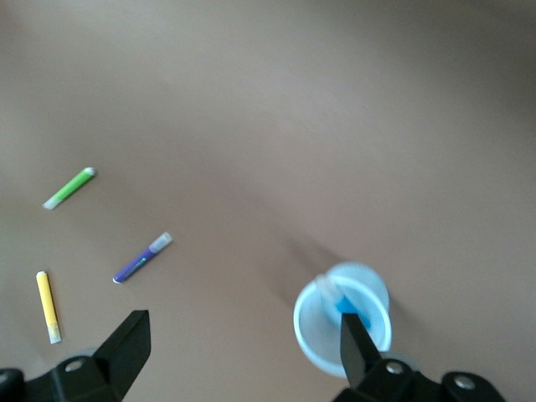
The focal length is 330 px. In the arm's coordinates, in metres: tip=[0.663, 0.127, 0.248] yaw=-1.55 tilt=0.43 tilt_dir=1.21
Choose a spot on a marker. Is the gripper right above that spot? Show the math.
Marker: at (161, 243)
Going straight down, the gripper lands at: (340, 257)
Error right in the picture ~ -0.266 m
Error up in the picture ~ 0.014 m
Picture right, in the arm's axes = (cos(yaw), sin(yaw)) = (cos(-1.55), sin(-1.55)) = (0.021, -1.000)
Picture up, in the arm's axes = (-sin(yaw), cos(yaw)) = (1.000, 0.021)
Move = error right * picture right + error up * picture up = -0.266 * (0.021, -1.000) + 0.014 * (1.000, 0.021) = (0.008, 0.266) m
Target = tip + move = (0.663, 0.127) + (0.008, 0.266) = (0.671, 0.393) m
Distance to move = sqrt(0.008**2 + 0.266**2) = 0.266 m
Lined up (within 0.02 m)? 0.266 >= 0.02, so no
